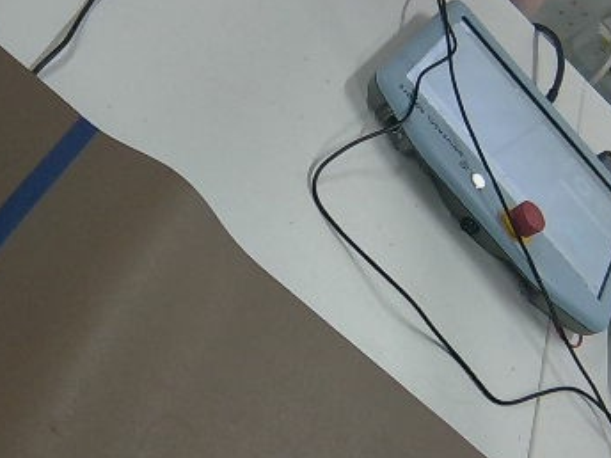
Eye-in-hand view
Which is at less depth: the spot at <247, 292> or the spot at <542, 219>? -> Of the two, the spot at <247, 292> and the spot at <542, 219>, the one nearest the camera is the spot at <247, 292>.
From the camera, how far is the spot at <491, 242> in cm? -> The range from the camera to the spot at <491, 242> is 71.6 cm.
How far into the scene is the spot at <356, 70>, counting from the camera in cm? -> In camera coordinates, the spot at <356, 70> has a depth of 73.2 cm.
